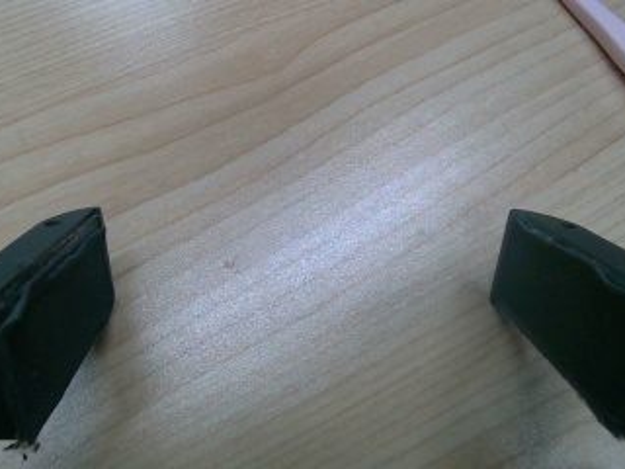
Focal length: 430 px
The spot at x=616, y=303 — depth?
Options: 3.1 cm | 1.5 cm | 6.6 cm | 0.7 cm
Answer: 6.6 cm
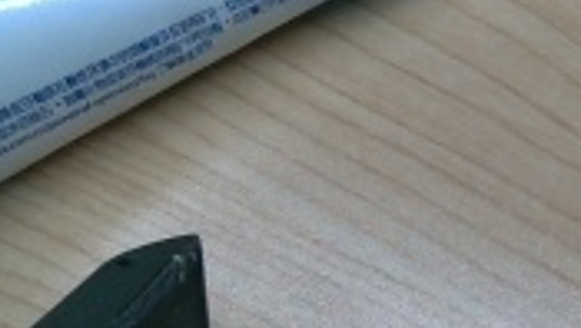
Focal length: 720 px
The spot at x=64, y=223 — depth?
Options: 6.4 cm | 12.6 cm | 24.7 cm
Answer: 12.6 cm
